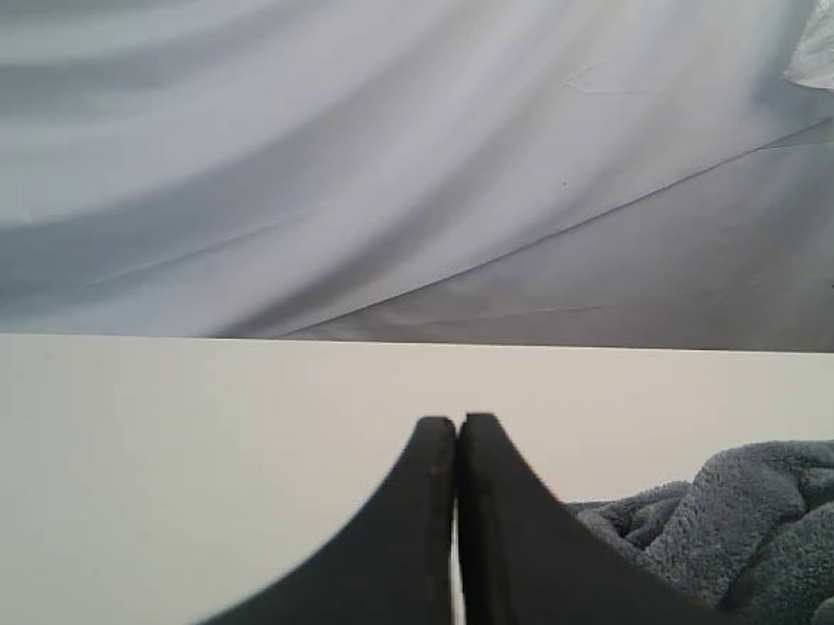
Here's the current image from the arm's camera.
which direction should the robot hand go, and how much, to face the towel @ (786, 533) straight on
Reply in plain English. 91 millimetres right and 56 millimetres down should do it.
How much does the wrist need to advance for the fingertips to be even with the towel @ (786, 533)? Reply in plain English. Estimated 61 millimetres.
